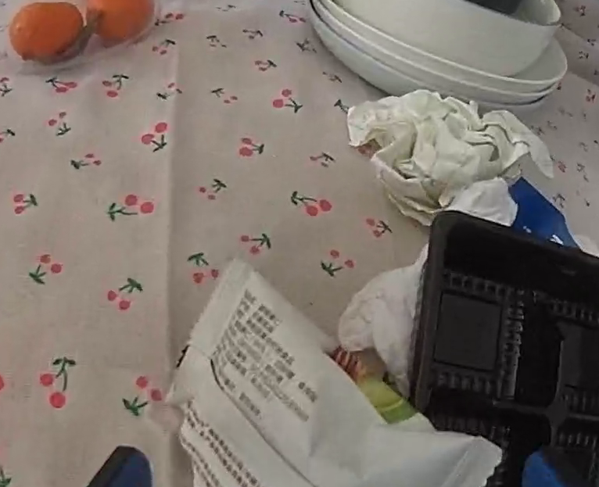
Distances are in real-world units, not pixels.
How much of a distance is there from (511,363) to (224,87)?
0.19m

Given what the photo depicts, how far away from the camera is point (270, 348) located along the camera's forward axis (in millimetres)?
133

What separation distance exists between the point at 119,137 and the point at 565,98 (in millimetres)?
350

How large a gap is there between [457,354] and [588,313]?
0.06 metres

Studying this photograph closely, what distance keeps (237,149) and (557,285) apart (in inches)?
5.71

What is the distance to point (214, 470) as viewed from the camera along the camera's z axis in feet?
0.41

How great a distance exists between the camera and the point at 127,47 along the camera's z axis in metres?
0.24

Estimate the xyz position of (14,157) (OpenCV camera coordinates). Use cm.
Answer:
(-12.4, -4.2, 18.2)

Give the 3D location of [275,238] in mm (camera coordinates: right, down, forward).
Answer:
(-10, -2, 193)

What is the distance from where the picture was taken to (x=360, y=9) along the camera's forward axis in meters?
0.24

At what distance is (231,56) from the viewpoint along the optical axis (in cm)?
25.3

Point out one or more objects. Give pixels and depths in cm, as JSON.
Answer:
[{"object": "stacked white plates", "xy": [431, 64], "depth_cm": 22.9}, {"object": "black plastic tray", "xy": [551, 377], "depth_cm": 14.3}, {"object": "white snack wrapper", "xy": [293, 447], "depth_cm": 11.8}]

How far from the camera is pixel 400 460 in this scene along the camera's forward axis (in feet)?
0.36

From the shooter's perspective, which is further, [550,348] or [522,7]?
[522,7]

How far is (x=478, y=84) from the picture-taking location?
0.760 feet

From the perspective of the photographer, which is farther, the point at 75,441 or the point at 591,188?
the point at 591,188

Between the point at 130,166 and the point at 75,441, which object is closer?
the point at 75,441

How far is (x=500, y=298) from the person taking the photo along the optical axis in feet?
0.49
